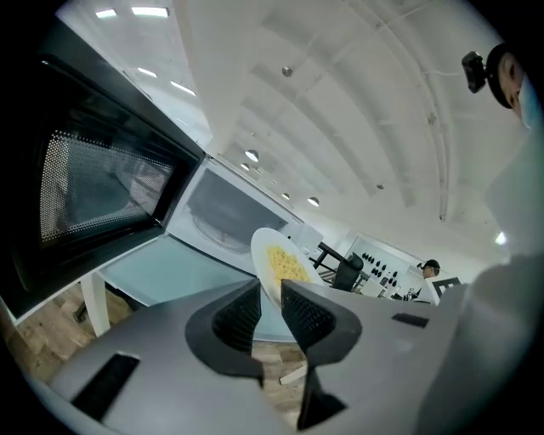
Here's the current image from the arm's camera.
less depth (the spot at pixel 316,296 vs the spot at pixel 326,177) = spot at pixel 316,296
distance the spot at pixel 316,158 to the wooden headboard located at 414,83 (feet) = Wooden headboard not found
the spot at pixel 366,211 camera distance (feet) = 13.7
